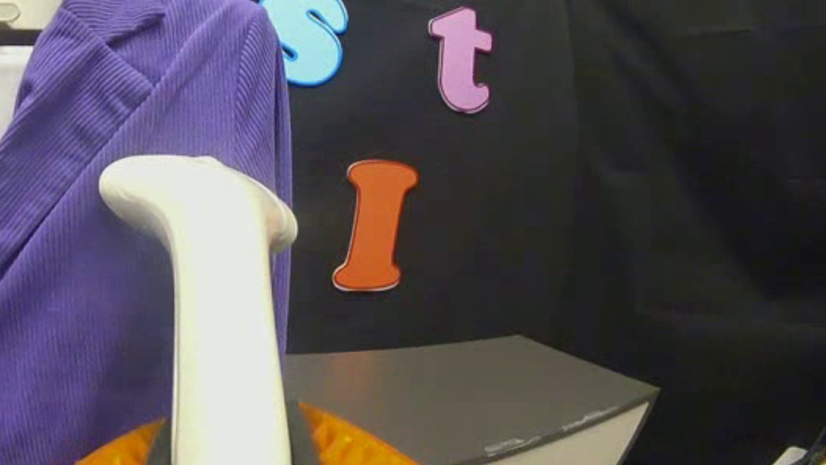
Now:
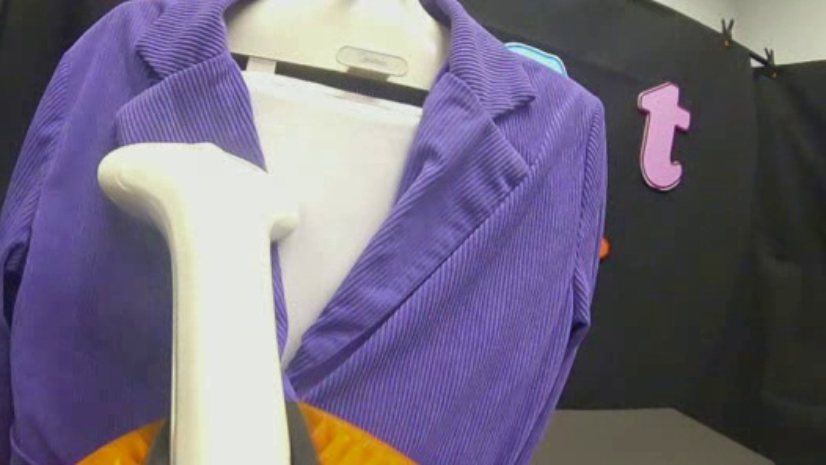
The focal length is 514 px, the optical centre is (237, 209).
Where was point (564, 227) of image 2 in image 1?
[216, 140]
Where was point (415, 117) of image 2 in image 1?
[27, 56]
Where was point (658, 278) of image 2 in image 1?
[481, 203]
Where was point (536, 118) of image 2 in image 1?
[169, 36]
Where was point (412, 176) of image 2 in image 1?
[16, 113]
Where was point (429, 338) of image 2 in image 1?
[62, 276]
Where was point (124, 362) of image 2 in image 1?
out of view
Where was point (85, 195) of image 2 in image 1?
out of view
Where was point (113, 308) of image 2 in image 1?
out of view
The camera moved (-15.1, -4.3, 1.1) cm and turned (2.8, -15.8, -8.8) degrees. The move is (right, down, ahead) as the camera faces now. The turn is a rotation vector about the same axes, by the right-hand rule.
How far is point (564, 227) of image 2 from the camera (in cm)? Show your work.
Same point in image 1: (216, 140)
Lens distortion: too large to triangulate
Depth by eye ≈ 31.6 cm
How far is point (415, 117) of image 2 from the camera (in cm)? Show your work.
Same point in image 1: (27, 56)
Lens distortion: too large to triangulate
Depth by eye ≈ 33.1 cm
